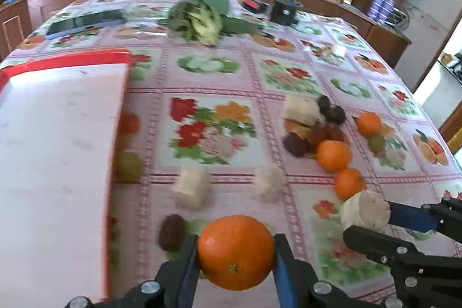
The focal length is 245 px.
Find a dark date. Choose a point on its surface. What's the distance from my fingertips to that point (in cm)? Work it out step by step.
Where the fingertips would meet: at (234, 241), depth ≈ 13.1 cm
Dark date: at (172, 229), depth ≈ 15.9 cm
Forward = object depth - fingertip depth = 15.9 - 13.1 = 2.8 cm
Right of the fingertips ≈ -4.2 cm
Down from the fingertips ≈ 0.0 cm
Total distance = sqrt(forward^2 + right^2 + down^2) = sqrt(2.8^2 + (-4.2)^2 + 0.0^2) = 5.0 cm
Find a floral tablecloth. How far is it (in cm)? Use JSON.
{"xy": [222, 90], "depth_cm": 28.1}
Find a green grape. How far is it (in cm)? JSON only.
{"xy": [129, 165], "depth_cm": 18.0}
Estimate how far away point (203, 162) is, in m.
0.216
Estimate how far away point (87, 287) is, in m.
0.133
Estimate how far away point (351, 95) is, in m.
0.348
